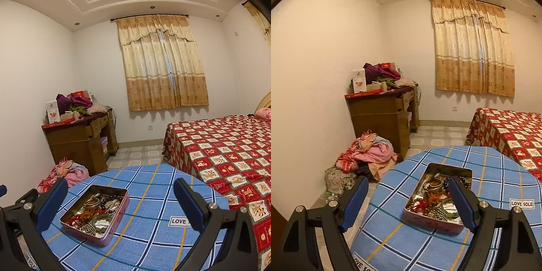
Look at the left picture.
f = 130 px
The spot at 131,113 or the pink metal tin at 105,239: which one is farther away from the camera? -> The spot at 131,113.
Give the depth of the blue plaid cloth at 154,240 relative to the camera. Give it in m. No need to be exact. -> 0.23 meters.
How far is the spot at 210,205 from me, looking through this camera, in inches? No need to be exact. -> 3 inches.
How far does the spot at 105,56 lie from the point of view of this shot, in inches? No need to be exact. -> 80 inches.
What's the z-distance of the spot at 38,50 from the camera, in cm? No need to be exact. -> 101 centimeters.
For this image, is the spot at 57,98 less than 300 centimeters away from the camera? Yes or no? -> Yes.
